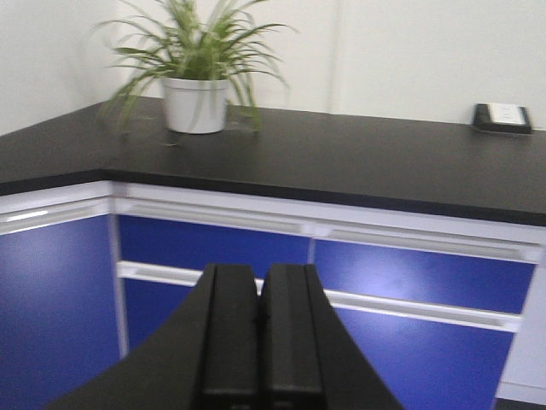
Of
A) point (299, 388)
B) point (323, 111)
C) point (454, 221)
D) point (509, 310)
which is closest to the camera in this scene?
point (299, 388)

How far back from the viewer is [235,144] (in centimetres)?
95.3

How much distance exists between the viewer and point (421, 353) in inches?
32.59

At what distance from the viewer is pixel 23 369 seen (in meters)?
0.79

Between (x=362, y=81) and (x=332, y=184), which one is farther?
(x=362, y=81)

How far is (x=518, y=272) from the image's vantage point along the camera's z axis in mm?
751

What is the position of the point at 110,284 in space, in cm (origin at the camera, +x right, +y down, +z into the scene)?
(-30.7, 19.8, 85.8)

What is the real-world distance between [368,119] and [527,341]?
78.6cm

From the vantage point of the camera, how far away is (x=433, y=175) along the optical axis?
0.83 metres

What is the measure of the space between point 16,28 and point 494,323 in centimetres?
114.8

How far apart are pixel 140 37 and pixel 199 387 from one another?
1.45 metres

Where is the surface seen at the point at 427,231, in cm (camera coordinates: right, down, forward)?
(28.1, 7.6, 72.4)

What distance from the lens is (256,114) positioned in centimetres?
111.7

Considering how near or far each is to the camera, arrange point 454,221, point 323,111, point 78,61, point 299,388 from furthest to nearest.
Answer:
point 323,111 → point 78,61 → point 454,221 → point 299,388

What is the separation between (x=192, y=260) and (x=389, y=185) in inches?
15.79

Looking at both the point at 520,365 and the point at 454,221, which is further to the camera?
the point at 520,365

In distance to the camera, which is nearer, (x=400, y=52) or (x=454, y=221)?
(x=454, y=221)

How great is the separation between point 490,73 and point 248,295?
1.43m

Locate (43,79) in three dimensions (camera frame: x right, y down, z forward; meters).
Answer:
(-0.537, -0.264, 1.045)

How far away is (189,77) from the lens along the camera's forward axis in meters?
0.99

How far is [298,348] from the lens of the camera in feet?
0.26

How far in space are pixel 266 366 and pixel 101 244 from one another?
80.6cm

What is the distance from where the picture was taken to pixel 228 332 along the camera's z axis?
8.8cm
